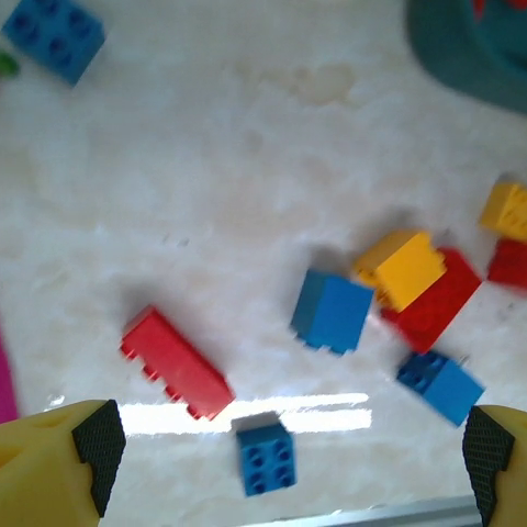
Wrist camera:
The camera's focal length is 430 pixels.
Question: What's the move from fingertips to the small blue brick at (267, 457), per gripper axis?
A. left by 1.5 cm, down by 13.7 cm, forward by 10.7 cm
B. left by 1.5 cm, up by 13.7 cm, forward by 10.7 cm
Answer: A

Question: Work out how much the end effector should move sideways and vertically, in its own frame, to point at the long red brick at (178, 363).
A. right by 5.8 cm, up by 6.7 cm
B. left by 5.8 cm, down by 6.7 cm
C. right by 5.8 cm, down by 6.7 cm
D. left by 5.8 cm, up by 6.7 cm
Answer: B

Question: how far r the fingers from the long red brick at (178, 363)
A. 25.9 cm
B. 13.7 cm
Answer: B

